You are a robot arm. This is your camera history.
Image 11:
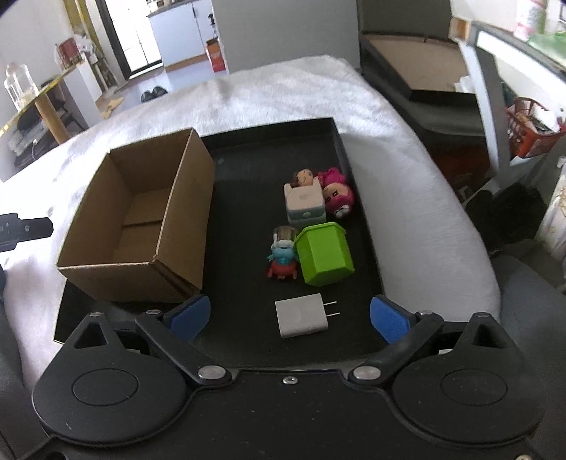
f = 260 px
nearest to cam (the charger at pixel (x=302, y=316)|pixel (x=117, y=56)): the charger at pixel (x=302, y=316)
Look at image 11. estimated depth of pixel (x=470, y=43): 20.4 centimetres
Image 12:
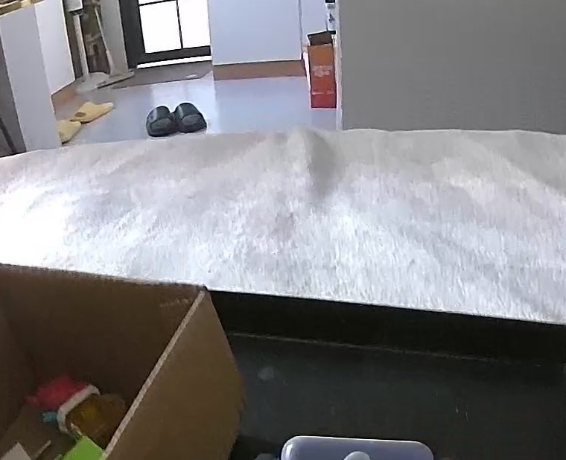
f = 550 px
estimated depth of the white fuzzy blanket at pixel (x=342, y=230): 46.6 centimetres
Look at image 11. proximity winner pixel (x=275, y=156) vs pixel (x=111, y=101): pixel (x=275, y=156)
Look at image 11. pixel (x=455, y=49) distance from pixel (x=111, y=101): 280.8 centimetres
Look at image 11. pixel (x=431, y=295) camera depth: 23.4 centimetres
